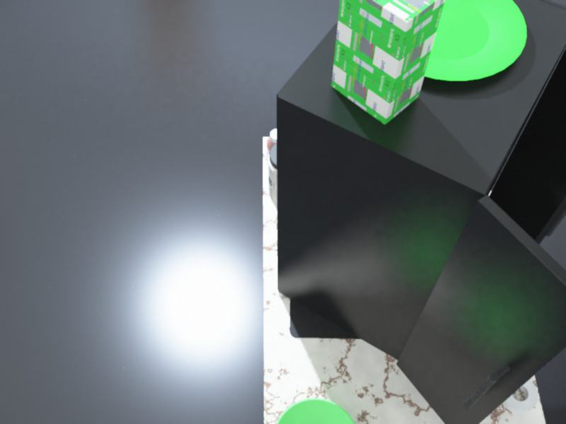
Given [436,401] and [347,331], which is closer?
[436,401]

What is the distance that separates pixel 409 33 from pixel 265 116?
1.956m

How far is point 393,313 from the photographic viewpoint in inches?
42.85

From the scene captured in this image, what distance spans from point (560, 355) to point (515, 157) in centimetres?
119.5

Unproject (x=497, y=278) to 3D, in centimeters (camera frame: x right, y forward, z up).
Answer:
(26.2, 77.2, -8.2)

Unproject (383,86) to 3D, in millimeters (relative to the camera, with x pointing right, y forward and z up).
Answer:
(117, 733, 146)

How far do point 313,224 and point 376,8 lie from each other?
0.419 m

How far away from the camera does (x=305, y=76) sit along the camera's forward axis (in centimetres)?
82.2

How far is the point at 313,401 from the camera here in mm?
1150

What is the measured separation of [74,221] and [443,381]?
165.1 centimetres

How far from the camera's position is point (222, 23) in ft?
9.469

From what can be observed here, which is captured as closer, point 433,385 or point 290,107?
point 290,107

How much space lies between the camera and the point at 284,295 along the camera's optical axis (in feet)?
4.270

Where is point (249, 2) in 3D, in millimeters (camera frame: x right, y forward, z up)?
(-158, 2963, 986)

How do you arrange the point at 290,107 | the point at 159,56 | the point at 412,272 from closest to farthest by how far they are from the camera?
1. the point at 290,107
2. the point at 412,272
3. the point at 159,56

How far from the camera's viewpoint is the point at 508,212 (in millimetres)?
1188

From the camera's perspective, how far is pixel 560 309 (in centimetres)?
69.5

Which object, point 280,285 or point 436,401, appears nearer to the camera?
point 436,401

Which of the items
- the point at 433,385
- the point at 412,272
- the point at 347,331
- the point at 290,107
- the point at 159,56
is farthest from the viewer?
the point at 159,56

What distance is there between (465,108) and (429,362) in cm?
48.4

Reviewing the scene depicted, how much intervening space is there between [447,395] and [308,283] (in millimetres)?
316

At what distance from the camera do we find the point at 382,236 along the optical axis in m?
0.917

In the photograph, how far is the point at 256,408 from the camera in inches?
77.73
